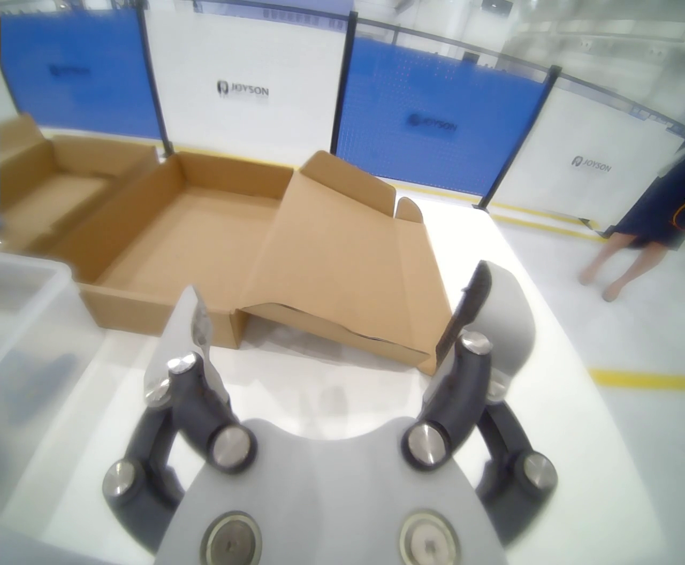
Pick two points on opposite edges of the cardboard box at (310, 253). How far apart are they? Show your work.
Actual span ~ 49.3 cm
Edge pixels: (81, 223), (438, 271)
Span in the image = sqrt((438 - 81)**2 + (271 - 223)**2) = 360 px
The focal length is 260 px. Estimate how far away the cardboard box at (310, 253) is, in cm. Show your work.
Distance = focal length * actual span / span in the image = 260 * 49.3 / 360 = 35.6 cm
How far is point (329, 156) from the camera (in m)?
0.445
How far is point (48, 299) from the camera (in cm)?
18.9
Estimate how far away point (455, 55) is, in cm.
171.1
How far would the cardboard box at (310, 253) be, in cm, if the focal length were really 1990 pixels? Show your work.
Distance = focal length * actual span / span in the image = 1990 * 49.3 / 360 = 272.5 cm
